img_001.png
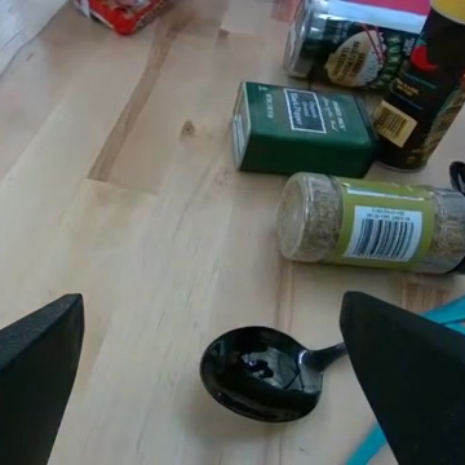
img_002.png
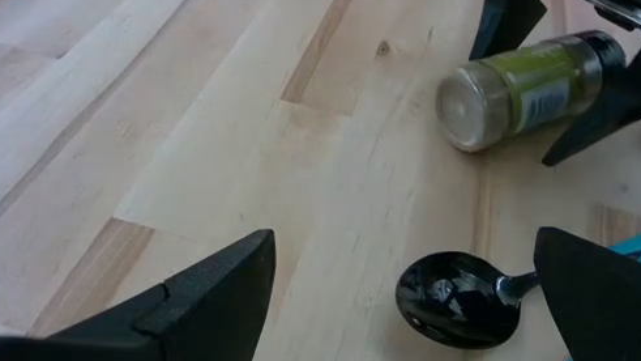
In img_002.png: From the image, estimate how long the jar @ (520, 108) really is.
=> 0.11 m
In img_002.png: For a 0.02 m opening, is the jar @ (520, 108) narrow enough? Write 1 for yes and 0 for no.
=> 0
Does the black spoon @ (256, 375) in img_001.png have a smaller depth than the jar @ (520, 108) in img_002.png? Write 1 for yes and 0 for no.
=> 1
